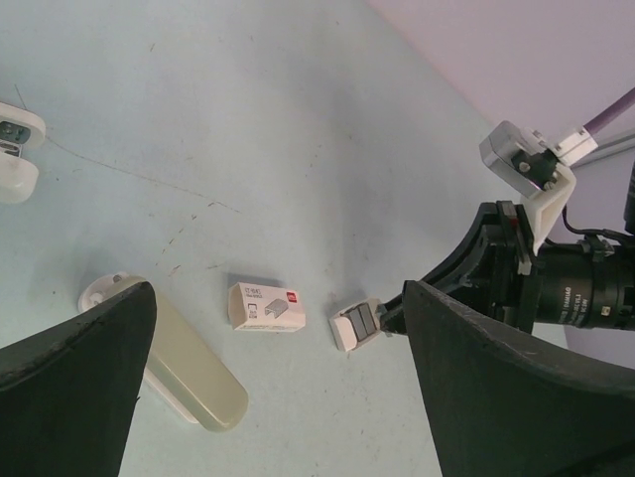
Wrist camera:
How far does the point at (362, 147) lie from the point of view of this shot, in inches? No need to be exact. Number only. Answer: 19
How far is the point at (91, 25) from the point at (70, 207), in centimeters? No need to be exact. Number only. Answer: 14
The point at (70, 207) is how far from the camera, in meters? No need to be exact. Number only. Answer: 0.24
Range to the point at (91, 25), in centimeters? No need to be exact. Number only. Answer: 28
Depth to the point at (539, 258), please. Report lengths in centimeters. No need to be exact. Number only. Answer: 29
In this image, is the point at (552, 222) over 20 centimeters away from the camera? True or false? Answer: true
